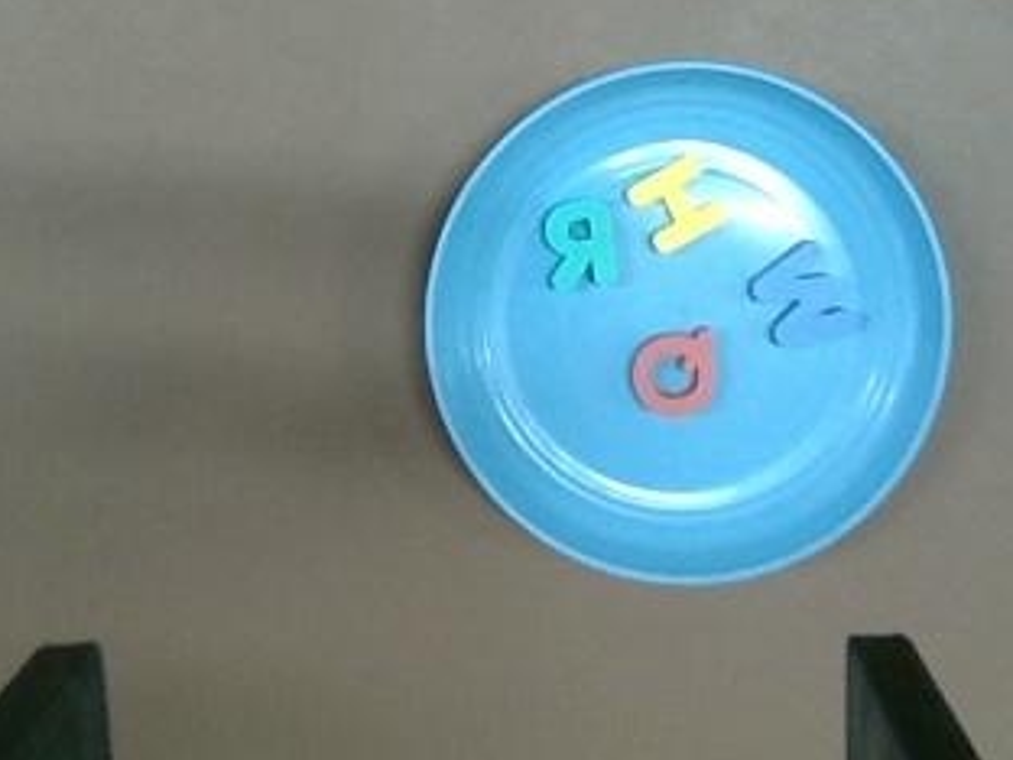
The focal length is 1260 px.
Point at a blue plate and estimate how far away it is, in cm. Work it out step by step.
Location: (689, 297)
Edges: (426, 323), (949, 323)
Size in the image = 949 − 426 = 523 px
Actual size ≈ 19.8 cm
Distance from the camera = focal length × actual size ÷ size in the image = 1260 × 19.8 ÷ 523 = 47.7 cm
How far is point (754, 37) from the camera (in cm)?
49.5
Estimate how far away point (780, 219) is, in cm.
49.3
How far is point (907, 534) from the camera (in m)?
0.50
